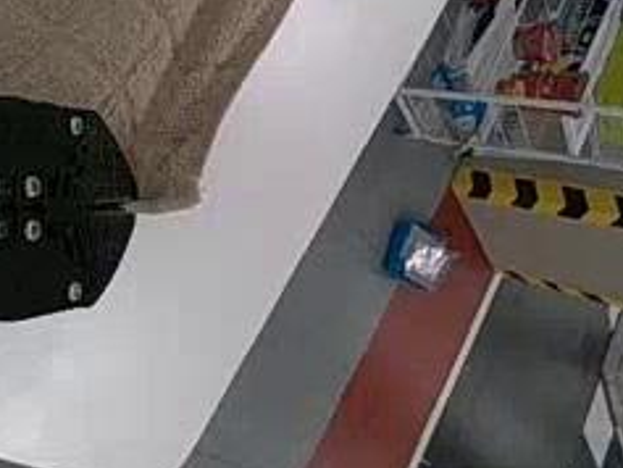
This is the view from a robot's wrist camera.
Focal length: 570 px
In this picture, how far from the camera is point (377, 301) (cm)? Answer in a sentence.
Its depth is about 217 cm.

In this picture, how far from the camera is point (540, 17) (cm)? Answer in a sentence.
Its depth is about 233 cm.

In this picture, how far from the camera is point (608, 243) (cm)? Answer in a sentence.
Its depth is about 217 cm.

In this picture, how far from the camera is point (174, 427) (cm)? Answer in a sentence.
Its depth is about 41 cm.

